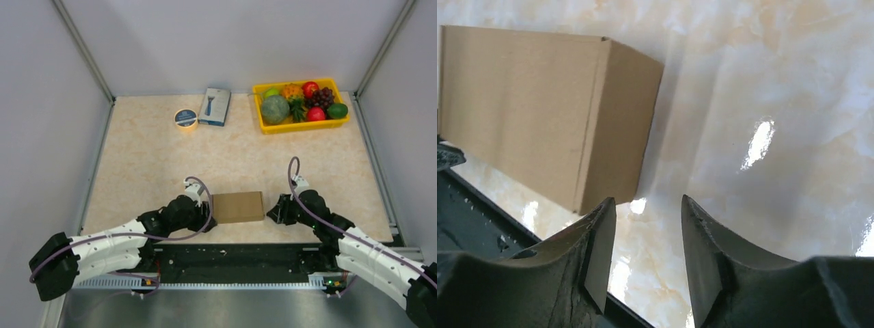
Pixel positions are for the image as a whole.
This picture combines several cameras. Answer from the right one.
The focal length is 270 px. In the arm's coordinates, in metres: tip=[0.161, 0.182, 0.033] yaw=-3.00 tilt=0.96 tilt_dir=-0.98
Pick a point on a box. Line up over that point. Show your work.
Box: pixel (539, 109)
Where the gripper would land: (672, 196)
Offset right in the image ≈ -0.058 m
Offset up in the image ≈ 0.053 m
Image right, in the arm's axes = (cos(yaw), sin(yaw)) = (cos(-3.00), sin(-3.00)) = (-0.990, -0.141)
Image up, in the arm's axes = (-sin(yaw), cos(yaw)) = (0.141, -0.990)
Move = offset right · image right + offset up · image up = -0.058 · (-0.990, -0.141) + 0.053 · (0.141, -0.990) = (0.065, -0.044) m
New position = tip + move = (0.161, 0.182) + (0.065, -0.044) = (0.226, 0.138) m
Length of the move = √(0.065² + (-0.044)²) = 0.078 m
Lined up already (within 0.02 m)? 0.078 ≥ 0.02, so no
